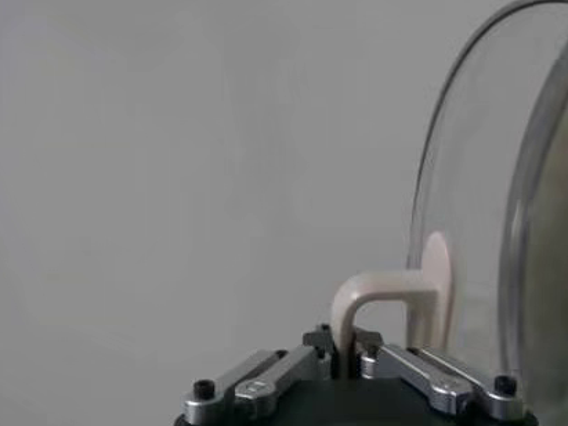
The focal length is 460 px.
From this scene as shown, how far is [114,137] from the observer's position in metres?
0.574

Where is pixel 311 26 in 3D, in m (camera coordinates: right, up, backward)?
(0.033, 0.213, -0.527)

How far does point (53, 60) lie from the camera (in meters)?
0.575

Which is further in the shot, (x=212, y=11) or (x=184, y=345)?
(x=184, y=345)

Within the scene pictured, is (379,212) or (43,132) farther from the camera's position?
(43,132)

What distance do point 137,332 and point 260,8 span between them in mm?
425

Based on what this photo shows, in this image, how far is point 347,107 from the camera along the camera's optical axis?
53.2cm

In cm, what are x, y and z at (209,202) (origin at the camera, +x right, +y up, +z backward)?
(-9.0, 1.2, -56.5)

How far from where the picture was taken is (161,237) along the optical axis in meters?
0.577

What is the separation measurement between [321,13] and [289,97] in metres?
0.100

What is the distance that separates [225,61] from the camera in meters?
0.547

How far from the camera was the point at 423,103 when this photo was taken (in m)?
0.520

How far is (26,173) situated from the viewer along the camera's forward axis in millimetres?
591

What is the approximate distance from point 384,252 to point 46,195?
1.406ft

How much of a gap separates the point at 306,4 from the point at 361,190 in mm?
221

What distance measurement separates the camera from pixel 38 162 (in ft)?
1.931

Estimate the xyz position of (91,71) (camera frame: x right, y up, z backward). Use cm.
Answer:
(-23.0, 17.0, -57.0)

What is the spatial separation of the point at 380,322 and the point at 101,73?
0.456 meters

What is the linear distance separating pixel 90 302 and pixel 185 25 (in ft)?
1.193

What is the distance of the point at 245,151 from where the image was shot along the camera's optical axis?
1.819 feet

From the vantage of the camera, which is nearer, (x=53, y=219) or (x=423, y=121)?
(x=423, y=121)
